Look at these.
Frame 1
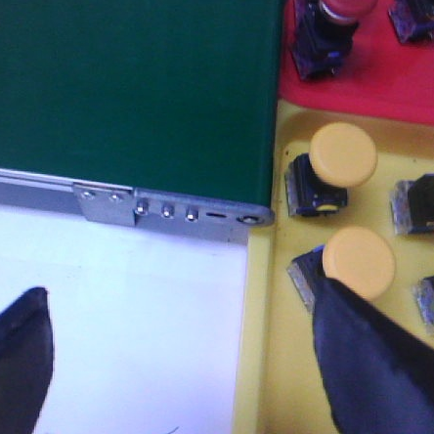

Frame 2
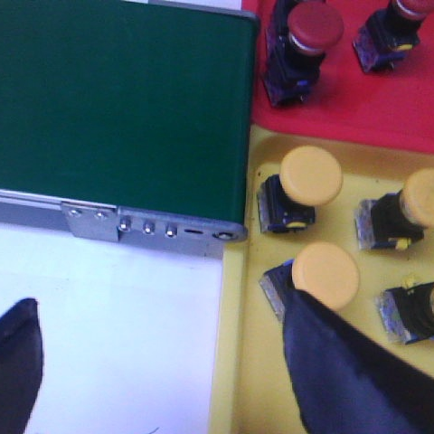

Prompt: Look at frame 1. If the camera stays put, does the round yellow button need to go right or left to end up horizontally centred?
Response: left

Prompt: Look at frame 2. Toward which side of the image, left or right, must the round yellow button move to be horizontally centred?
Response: left

